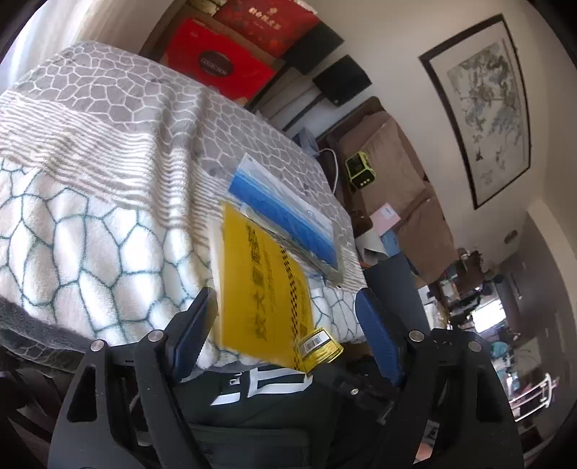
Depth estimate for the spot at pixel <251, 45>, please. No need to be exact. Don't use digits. Five hundred three millimetres.
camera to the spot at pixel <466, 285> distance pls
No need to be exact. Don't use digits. Two thousand two hundred thirty-seven millimetres.
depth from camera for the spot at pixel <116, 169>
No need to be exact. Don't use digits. One hundred thirty-eight millimetres.
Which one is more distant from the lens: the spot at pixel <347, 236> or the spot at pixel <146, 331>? The spot at pixel <347, 236>.
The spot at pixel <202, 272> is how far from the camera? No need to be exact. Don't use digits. One hundred fifty-six millimetres.
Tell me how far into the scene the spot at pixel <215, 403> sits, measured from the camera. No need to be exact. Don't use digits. One hundred ninety-five millimetres.
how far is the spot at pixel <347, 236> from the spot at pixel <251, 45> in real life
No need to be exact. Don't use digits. Six hundred thirty-three millimetres.
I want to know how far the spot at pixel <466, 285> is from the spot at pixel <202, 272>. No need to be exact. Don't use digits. Three thousand three hundred thirty-three millimetres.
